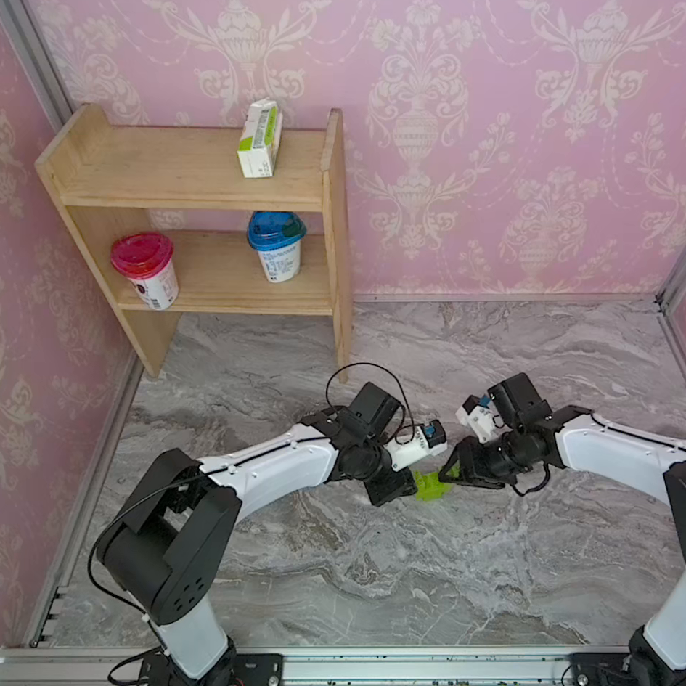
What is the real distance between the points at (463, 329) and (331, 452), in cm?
61.9
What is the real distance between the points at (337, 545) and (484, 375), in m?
0.443
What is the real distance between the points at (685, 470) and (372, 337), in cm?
74.2
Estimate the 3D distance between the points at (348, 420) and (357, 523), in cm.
26.1
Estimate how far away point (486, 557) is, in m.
0.866
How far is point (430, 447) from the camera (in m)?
0.799
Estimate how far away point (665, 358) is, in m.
1.126
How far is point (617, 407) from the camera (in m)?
1.046
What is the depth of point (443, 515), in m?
0.911
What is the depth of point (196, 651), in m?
0.605
